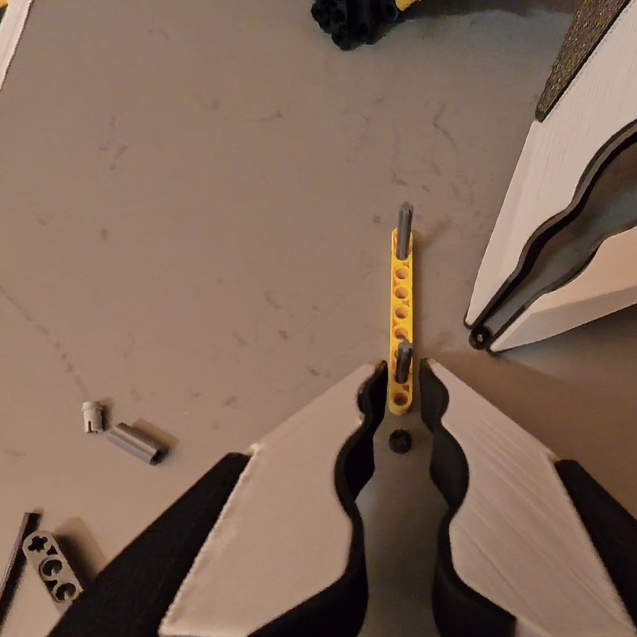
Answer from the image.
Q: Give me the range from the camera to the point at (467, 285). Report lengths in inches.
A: 7.1 in
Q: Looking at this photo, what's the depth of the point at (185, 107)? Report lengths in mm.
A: 233 mm
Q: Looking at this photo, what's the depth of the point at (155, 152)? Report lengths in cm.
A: 22.2 cm
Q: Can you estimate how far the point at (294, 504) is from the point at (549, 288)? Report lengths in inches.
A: 4.2 in
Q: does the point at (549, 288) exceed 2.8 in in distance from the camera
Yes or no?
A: Yes
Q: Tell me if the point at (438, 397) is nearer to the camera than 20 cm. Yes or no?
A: Yes
